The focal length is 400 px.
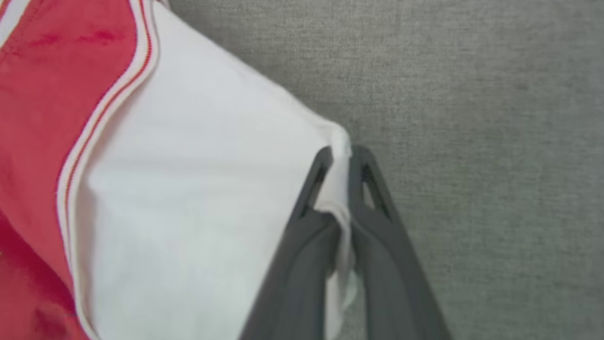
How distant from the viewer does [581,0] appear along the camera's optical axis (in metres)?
0.128

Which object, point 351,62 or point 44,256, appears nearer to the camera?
point 351,62

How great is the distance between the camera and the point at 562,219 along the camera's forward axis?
0.131 meters

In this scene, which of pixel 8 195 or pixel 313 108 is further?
pixel 8 195

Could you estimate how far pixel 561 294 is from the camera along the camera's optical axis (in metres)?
0.132

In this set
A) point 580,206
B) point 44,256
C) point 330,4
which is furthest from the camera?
point 44,256

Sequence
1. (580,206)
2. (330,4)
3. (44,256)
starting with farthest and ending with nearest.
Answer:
(44,256), (330,4), (580,206)

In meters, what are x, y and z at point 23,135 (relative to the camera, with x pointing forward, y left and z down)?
(0.179, 0.120, -0.015)

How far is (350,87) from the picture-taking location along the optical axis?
5.92 inches

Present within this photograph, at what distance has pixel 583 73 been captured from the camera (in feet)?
0.422

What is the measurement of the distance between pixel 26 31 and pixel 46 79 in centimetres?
2.8

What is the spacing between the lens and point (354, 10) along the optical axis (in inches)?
5.93

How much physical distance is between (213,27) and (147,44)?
0.027 meters

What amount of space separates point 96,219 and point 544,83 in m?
0.174

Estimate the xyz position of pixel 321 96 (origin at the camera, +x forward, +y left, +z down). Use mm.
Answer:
(153, -8, -29)

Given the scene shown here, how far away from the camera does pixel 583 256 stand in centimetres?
13.0

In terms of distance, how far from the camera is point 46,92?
0.177 metres

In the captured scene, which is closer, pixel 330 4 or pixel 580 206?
pixel 580 206

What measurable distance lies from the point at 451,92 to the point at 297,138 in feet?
0.196

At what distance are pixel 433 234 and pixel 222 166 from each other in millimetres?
80

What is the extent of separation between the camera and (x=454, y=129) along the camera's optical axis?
0.460ft

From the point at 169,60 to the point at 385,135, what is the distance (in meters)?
0.088

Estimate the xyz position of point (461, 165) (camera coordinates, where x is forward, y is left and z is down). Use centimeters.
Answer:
(14.0, -5.8, -0.1)
